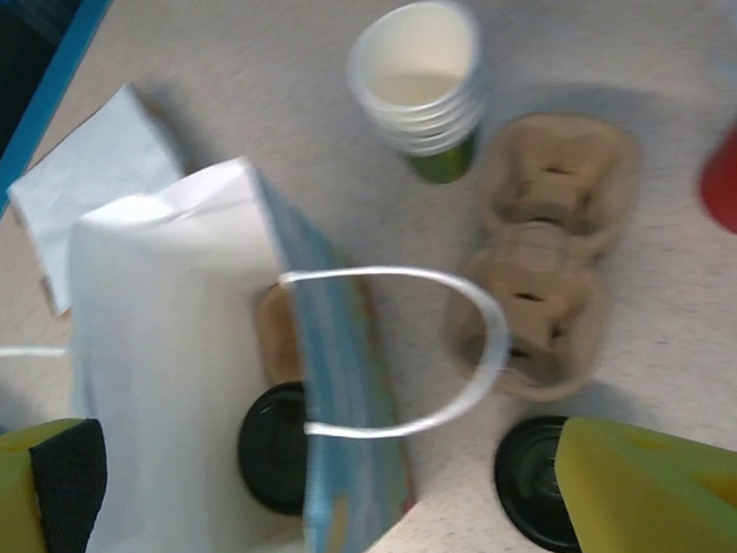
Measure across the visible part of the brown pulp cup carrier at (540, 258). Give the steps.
Real size ≈ 21.2 cm
Edge pixels: (510, 393), (573, 115)
Size in pixels = √((573 - 510)² + (393 - 115)²) = 285 px
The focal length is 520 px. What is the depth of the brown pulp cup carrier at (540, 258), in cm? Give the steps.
Distance from the camera = focal length · real size / size in pixels = 520 · 21.2 / 285 = 38.7 cm
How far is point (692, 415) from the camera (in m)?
0.388
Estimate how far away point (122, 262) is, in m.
0.320
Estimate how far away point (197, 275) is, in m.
0.402
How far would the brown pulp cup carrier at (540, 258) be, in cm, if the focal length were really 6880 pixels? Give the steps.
Distance from the camera = focal length · real size / size in pixels = 6880 · 21.2 / 285 = 511.8 cm
